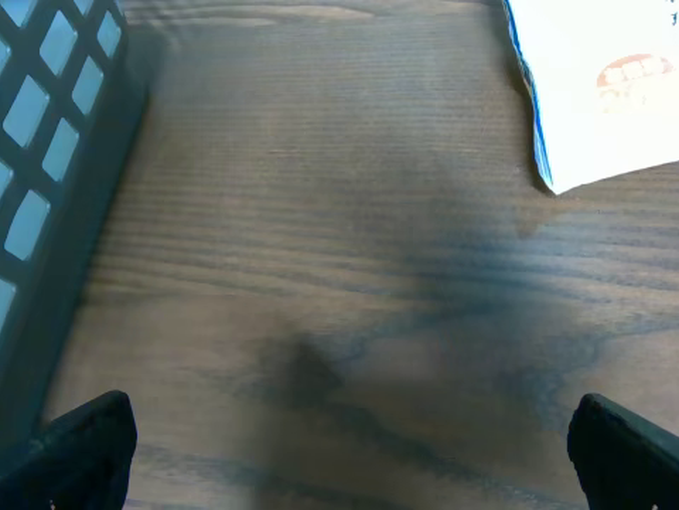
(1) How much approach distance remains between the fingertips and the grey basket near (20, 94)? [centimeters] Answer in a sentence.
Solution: The gripper's remaining advance to be level with the grey basket near (20, 94) is 10.0cm.
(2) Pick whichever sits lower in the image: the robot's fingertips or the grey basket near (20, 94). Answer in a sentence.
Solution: In the image, the robot's fingertips appear lower than the grey basket near (20, 94).
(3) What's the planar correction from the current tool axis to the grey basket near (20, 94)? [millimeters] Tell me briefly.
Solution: Shift 116mm left and 53mm up.
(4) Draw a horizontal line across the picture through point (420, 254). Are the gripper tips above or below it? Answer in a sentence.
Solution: The gripper tips appear below point (420, 254) in the picture.
